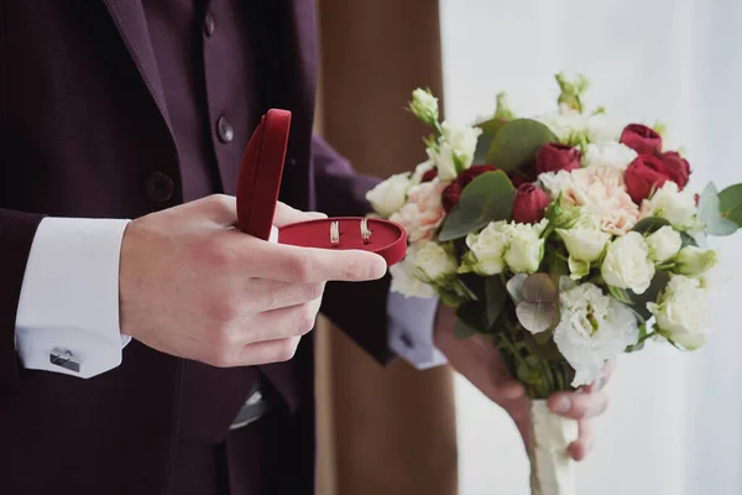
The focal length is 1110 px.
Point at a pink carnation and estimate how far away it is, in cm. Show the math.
Location: (602, 197)
Edge pixels: (571, 172), (635, 223)
Size in pixels = sqrt((635 - 571)^2 + (223 - 172)^2) = 82 px
Actual size: about 5.2 cm
Depth = focal length * actual size / size in pixels = 1110 * 5.2 / 82 = 70.4 cm
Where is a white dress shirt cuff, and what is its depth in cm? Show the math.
Location: (72, 297)
Edge pixels: (64, 373), (79, 219)
Size in pixels = sqrt((79 - 64)^2 + (373 - 219)^2) = 155 px
Actual size: about 8.9 cm
Depth = focal length * actual size / size in pixels = 1110 * 8.9 / 155 = 63.7 cm
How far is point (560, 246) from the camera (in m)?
0.724
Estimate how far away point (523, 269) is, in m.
0.704
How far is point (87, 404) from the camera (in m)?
0.757
